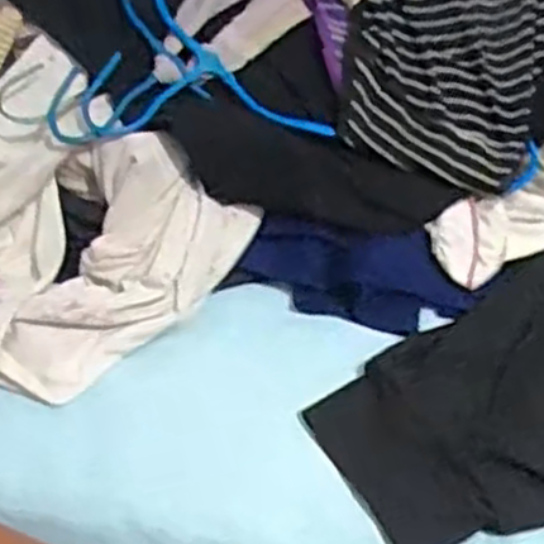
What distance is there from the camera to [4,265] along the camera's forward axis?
598 millimetres

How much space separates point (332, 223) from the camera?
605mm

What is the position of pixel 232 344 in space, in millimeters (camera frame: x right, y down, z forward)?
(-25, 46, 566)

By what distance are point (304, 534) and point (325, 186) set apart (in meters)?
0.231

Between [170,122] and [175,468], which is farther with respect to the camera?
[170,122]

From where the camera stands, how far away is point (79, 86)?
612 millimetres

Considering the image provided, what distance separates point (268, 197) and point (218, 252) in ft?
0.159

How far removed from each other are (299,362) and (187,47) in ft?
0.742

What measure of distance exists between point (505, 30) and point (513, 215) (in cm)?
13.0

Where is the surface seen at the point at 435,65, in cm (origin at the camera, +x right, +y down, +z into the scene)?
(10.7, -13.4, 64.8)

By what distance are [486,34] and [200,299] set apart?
0.881 feet

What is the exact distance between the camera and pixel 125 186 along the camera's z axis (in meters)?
0.583

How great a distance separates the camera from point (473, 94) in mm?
644

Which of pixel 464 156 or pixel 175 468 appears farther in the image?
pixel 464 156

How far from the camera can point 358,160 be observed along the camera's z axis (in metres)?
0.621

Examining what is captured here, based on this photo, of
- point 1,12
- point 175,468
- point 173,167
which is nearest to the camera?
point 175,468

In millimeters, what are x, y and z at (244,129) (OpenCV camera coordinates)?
(-19, -89, 609)

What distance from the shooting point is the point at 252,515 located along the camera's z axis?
19.67 inches

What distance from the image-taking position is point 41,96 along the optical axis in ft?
2.033

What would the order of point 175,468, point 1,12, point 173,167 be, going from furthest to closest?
point 1,12 > point 173,167 > point 175,468

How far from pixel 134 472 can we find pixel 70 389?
6.5cm

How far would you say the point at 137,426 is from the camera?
0.540 meters
